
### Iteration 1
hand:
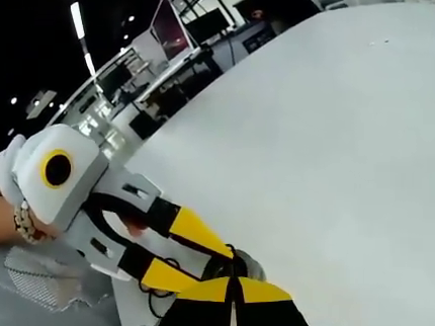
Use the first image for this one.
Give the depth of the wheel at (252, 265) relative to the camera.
It's 12.6 cm away.

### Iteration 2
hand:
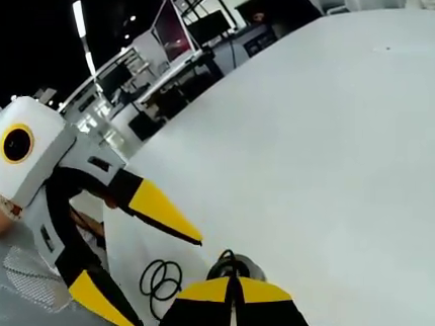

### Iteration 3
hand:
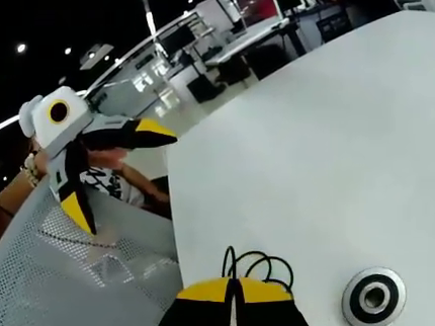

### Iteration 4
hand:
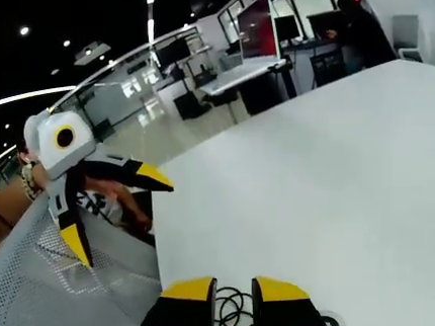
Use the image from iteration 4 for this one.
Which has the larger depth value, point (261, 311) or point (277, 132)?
Farther: point (277, 132)
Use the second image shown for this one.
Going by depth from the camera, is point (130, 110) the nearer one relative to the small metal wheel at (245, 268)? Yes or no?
No.
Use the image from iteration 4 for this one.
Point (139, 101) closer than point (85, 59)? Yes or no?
No.
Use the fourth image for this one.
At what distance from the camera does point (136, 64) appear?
Close to 443.4 cm.
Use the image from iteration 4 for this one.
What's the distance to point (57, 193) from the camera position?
19.0 cm or so.
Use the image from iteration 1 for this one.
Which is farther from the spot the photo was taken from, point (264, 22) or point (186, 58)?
Point (264, 22), I'd say.
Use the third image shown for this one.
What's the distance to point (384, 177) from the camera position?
Around 15.0 cm.
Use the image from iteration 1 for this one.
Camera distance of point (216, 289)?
8.3 cm.
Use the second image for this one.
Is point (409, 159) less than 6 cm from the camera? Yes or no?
No.
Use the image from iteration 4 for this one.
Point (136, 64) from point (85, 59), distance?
129.7 cm or so.
